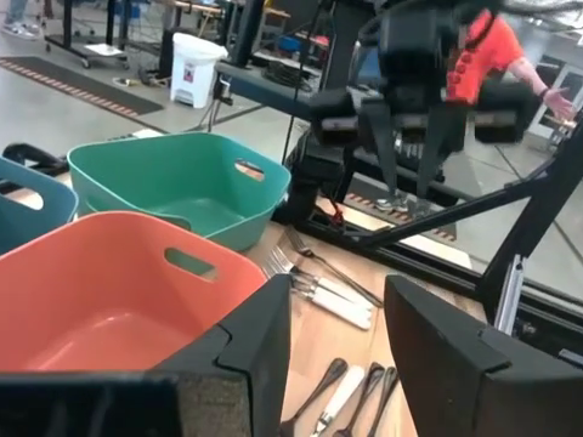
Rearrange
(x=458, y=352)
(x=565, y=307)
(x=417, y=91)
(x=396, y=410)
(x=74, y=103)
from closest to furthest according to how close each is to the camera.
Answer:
(x=458, y=352), (x=417, y=91), (x=396, y=410), (x=565, y=307), (x=74, y=103)

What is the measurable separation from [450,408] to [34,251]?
330mm

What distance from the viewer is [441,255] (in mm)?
764

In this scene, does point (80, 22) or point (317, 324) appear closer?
point (317, 324)

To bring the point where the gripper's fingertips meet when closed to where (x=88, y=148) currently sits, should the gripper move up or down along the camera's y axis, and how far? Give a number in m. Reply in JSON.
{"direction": "up", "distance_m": 0.106}

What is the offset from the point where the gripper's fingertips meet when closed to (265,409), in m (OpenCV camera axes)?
(-0.018, 0.014, -0.039)

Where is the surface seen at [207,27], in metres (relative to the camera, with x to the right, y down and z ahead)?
(-1.074, -2.440, 5.051)

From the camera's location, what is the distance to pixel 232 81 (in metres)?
1.083

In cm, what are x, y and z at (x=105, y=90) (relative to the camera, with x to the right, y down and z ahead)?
(-173.5, -119.3, 370.7)

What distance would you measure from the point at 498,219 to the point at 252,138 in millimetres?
2407

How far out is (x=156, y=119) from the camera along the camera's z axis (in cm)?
346.7

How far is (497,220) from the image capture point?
11.666ft

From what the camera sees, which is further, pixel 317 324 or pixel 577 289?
pixel 577 289

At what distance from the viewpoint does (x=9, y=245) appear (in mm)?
429

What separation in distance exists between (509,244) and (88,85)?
3.983 metres

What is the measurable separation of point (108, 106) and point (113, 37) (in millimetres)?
1922

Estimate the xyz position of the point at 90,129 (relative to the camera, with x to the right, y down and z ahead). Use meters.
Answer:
(-1.474, -0.655, 2.922)

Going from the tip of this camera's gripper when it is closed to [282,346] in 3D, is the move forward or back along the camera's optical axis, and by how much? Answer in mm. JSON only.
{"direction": "back", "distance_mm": 22}

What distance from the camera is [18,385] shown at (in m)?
0.035

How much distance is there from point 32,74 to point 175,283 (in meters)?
3.970

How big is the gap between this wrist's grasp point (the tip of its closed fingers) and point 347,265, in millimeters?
550

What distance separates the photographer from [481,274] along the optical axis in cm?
69.9

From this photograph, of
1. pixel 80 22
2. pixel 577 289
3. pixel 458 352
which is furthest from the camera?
pixel 80 22

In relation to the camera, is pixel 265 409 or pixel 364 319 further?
pixel 364 319

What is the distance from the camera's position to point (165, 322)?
427 millimetres

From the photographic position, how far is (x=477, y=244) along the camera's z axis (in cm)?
303.3

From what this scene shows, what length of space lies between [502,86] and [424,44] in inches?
2.92
